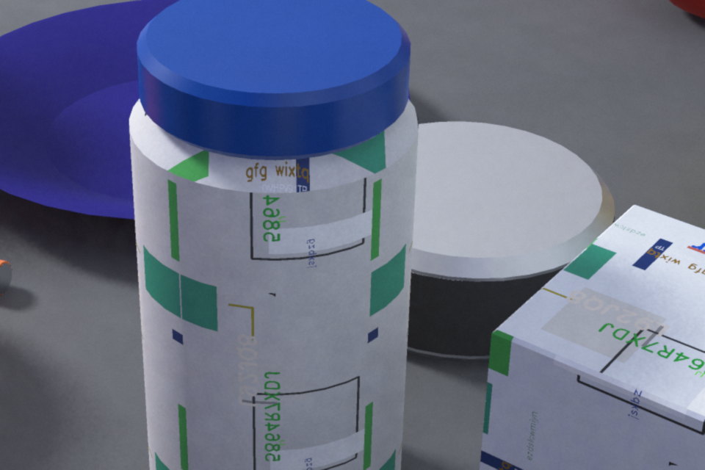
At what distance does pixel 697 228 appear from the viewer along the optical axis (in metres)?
0.36

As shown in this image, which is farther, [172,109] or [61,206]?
[61,206]

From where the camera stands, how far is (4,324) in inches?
17.82

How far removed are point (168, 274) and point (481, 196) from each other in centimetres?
14.0

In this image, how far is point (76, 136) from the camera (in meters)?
0.54

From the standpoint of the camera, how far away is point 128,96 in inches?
22.22

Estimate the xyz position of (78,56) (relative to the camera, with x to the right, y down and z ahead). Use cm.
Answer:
(-10.0, -6.5, 57.4)

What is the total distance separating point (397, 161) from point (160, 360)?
0.07 metres

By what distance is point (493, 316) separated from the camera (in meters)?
0.43

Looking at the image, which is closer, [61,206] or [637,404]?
[637,404]

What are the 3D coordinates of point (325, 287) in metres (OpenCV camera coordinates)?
(-0.006, 0.011, 0.329)

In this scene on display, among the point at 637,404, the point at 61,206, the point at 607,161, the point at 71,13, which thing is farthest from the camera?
the point at 71,13

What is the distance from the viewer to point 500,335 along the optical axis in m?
0.32

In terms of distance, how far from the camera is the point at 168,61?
0.32 metres

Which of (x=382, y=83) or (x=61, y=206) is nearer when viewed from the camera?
(x=382, y=83)

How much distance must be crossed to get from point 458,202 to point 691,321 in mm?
132

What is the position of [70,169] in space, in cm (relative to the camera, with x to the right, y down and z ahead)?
(-9.3, -2.2, 52.0)

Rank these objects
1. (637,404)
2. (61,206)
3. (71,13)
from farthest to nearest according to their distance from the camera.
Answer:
1. (71,13)
2. (61,206)
3. (637,404)

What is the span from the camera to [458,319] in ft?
1.41

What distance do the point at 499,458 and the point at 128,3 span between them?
1.029ft

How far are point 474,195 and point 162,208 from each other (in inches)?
5.70

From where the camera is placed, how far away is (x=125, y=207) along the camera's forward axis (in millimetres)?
482

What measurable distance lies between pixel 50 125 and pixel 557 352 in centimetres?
27.9
